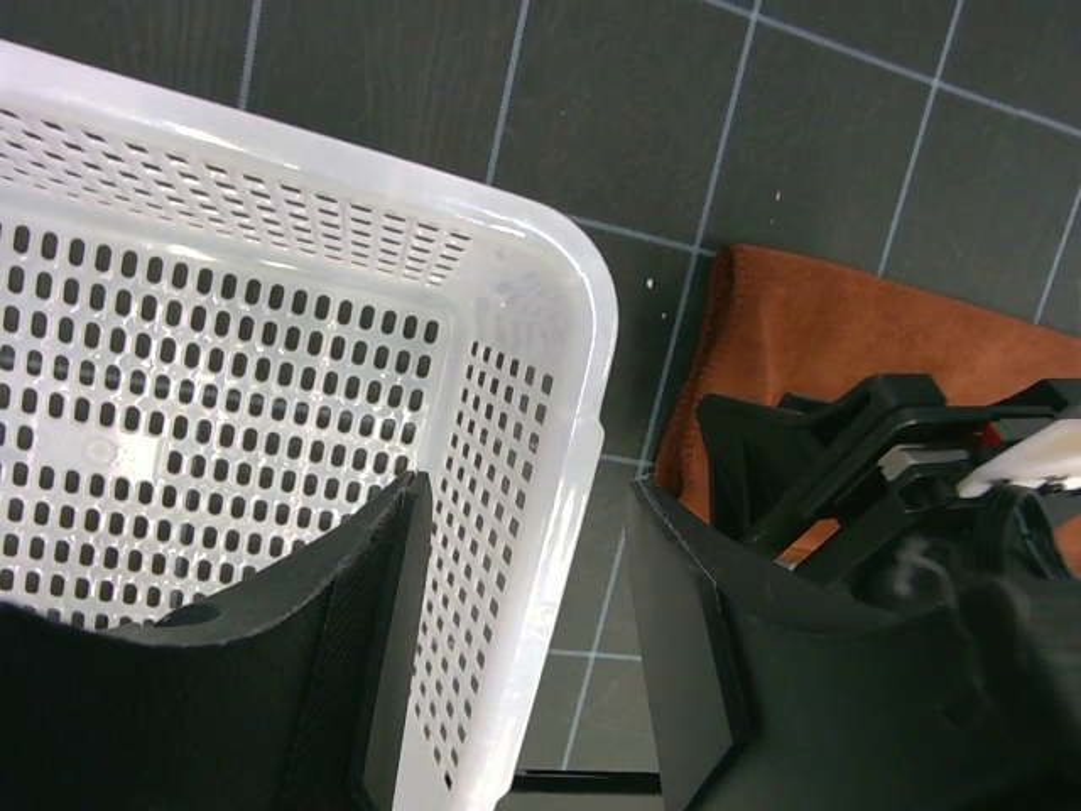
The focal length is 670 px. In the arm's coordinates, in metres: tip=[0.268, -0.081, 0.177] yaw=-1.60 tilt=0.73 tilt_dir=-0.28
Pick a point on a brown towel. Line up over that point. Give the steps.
Brown towel: at (801, 325)
Where the gripper would land: (458, 395)
Offset right in the picture ≈ 0.167 m
Offset up in the picture ≈ 0.029 m
Picture right, in the arm's axes = (cos(yaw), sin(yaw)) = (cos(-1.60), sin(-1.60)) = (-0.029, -1.000)
Picture up, in the arm's axes = (-sin(yaw), cos(yaw)) = (1.000, -0.029)
Move = offset right × picture right + offset up × picture up = 0.167 × (-0.029, -1.000) + 0.029 × (1.000, -0.029) = (0.024, -0.168) m
Target = tip + move = (0.268, -0.081) + (0.024, -0.168) = (0.292, -0.249) m
Distance to move = √(0.024² + (-0.168)²) = 0.170 m
Lined up already (within 0.02 m)? 0.170 ≥ 0.02, so no
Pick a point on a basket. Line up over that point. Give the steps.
Basket: at (264, 316)
Where the gripper would land: (458, 395)
Offset right in the picture ≈ -0.080 m
Offset up in the picture ≈ 0.035 m
Picture right, in the arm's axes = (cos(yaw), sin(yaw)) = (cos(-1.60), sin(-1.60)) = (-0.029, -1.000)
Picture up, in the arm's axes = (-sin(yaw), cos(yaw)) = (1.000, -0.029)
Move = offset right × picture right + offset up × picture up = -0.080 × (-0.029, -1.000) + 0.035 × (1.000, -0.029) = (0.037, 0.079) m
Target = tip + move = (0.268, -0.081) + (0.037, 0.079) = (0.305, -0.002) m
Distance to move = √(0.037² + 0.079²) = 0.087 m
Lined up already (within 0.02 m)? 0.087 ≥ 0.02, so no
